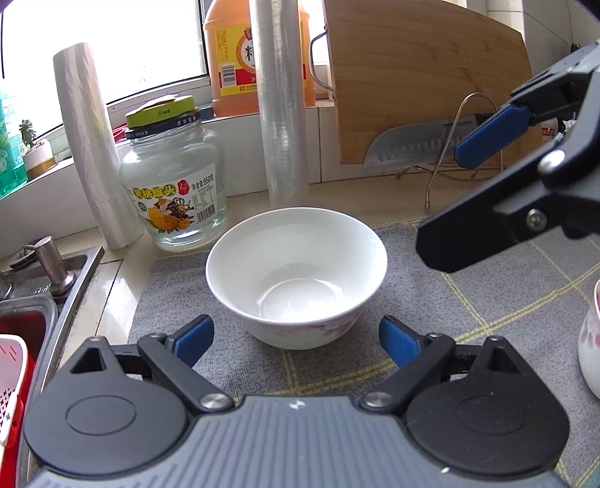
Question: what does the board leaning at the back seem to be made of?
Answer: it looks like it's made of wood or bamboo.

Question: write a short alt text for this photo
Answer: a robot gripper's view of a white bowl on a grey cloth on a cluttered kitchen counter.

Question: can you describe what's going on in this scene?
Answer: it's a kitchen counter by a bright window, with a white bowl sitting on a grey cloth with yellow lines. behind it are a glass jar, rolls of clear plastic, a big orange bottle, a knife and a cutting board. part of a sink shows on the left, and dark gripper parts with blue pads reach into the view.

Question: How far away from the viewer does the surface at <314, 322> sit? Measure in mm. No need to be exact. Number only.
Answer: 130

